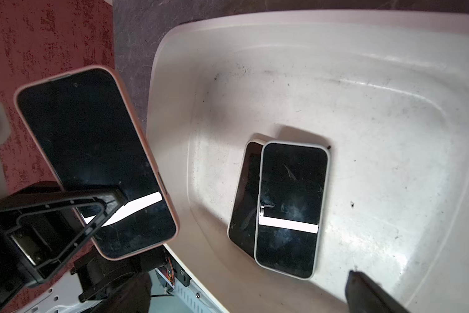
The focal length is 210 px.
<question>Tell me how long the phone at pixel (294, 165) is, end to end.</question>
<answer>14.9 centimetres</answer>
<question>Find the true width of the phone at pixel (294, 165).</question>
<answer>7.4 centimetres</answer>
